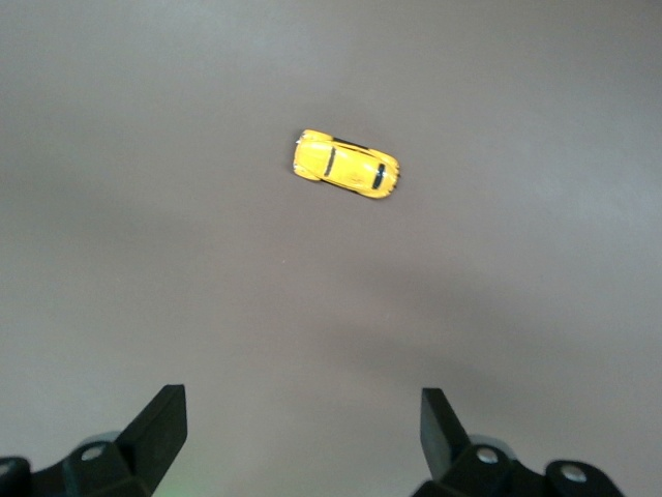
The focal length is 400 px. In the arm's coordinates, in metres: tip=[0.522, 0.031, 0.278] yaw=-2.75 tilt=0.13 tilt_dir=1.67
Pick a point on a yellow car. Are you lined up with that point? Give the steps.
Yellow car: at (366, 171)
Where the gripper would land: (330, 242)
Offset right in the picture: about 0.036 m
Offset up in the picture: about 0.079 m
Picture right, in the arm's axes = (cos(yaw), sin(yaw)) = (cos(-2.75), sin(-2.75)) = (-0.924, -0.382)
Picture up, in the arm's axes = (-sin(yaw), cos(yaw)) = (0.382, -0.924)
Move = offset right * picture right + offset up * picture up = 0.036 * (-0.924, -0.382) + 0.079 * (0.382, -0.924) = (-0.003, -0.087) m
Target = tip + move = (0.522, 0.031) + (-0.003, -0.087) = (0.519, -0.056) m
Distance to move = sqrt((-0.003)^2 + (-0.087)^2) = 0.087 m
Lined up (within 0.02 m)? 0.087 >= 0.02, so no
